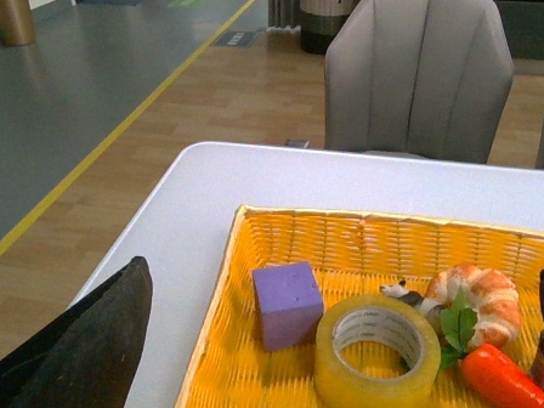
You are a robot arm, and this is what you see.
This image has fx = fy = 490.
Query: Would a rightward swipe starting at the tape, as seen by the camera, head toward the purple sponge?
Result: No
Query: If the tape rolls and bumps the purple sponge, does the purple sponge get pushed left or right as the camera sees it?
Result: Left
